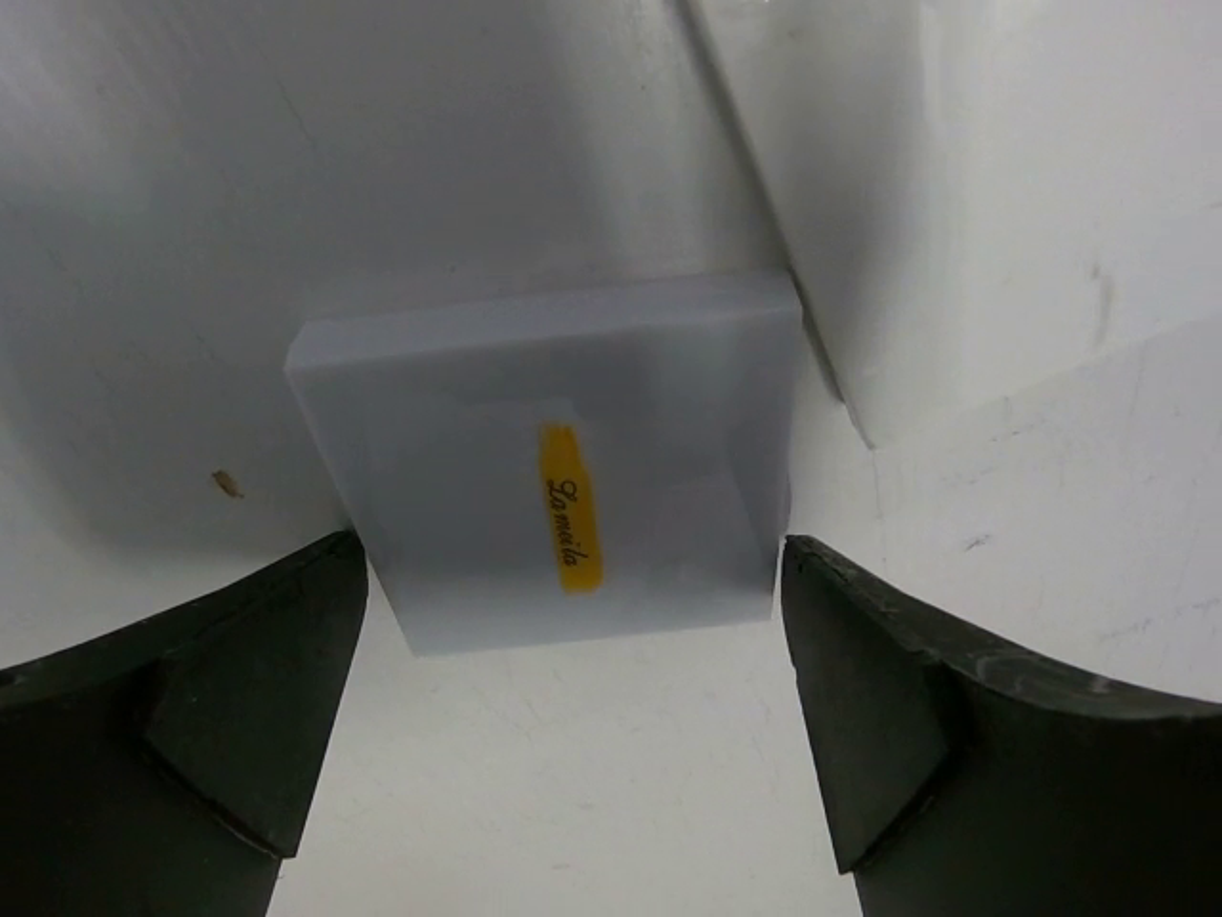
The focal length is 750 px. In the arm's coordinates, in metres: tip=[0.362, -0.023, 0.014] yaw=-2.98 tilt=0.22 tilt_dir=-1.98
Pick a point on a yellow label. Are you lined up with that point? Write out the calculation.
Yellow label: at (562, 472)
Where the gripper would land: (569, 550)
Error right in the image: about -0.002 m
Error up in the image: about 0.028 m
Image right, in the arm's axes = (cos(yaw), sin(yaw)) = (cos(-2.98), sin(-2.98)) = (-0.987, -0.161)
Image up, in the arm's axes = (-sin(yaw), cos(yaw)) = (0.161, -0.987)
Move = error right * image right + error up * image up = -0.002 * (-0.987, -0.161) + 0.028 * (0.161, -0.987) = (0.006, -0.027) m
Goal = tip + move = (0.362, -0.023) + (0.006, -0.027) = (0.368, -0.050) m
Length of the move = sqrt(0.006^2 + (-0.027)^2) = 0.028 m
Lined up (within 0.02 m)? 0.028 >= 0.02, so no
